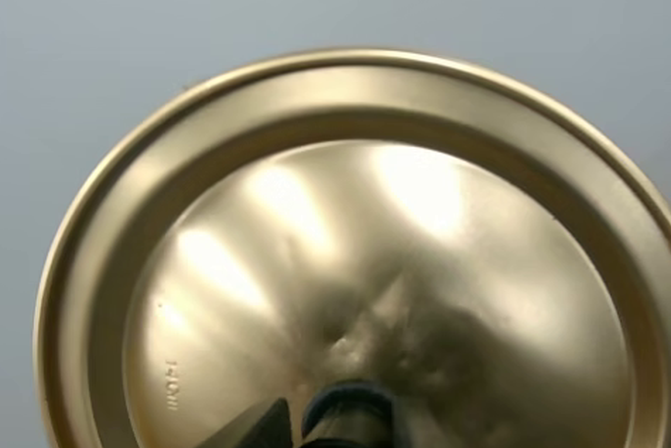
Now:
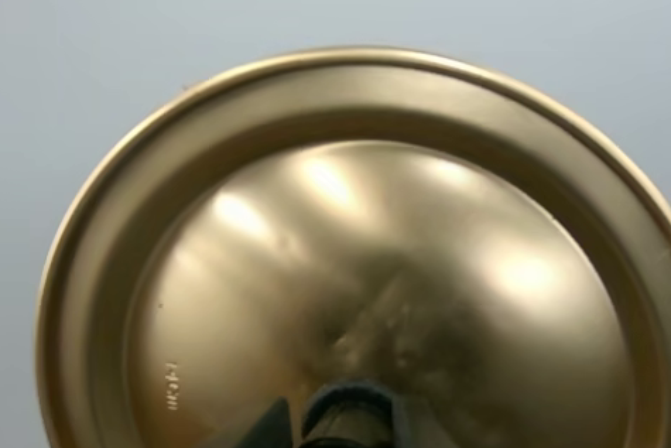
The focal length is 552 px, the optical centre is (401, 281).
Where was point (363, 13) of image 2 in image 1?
out of view
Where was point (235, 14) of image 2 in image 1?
out of view
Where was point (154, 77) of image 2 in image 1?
out of view
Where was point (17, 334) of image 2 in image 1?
out of view
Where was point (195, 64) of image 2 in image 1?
out of view
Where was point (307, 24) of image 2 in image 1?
out of view
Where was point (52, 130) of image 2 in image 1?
out of view
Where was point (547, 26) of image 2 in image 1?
out of view
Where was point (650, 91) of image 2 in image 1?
out of view
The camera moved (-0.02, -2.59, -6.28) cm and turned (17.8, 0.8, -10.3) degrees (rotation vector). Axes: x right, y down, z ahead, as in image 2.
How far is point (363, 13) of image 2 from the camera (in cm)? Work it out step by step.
Match in image 1: out of view, so can't triangulate
Estimated depth ≈ 36.2 cm
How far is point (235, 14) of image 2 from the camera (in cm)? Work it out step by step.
Match in image 1: out of view, so can't triangulate
Estimated depth ≈ 35.5 cm
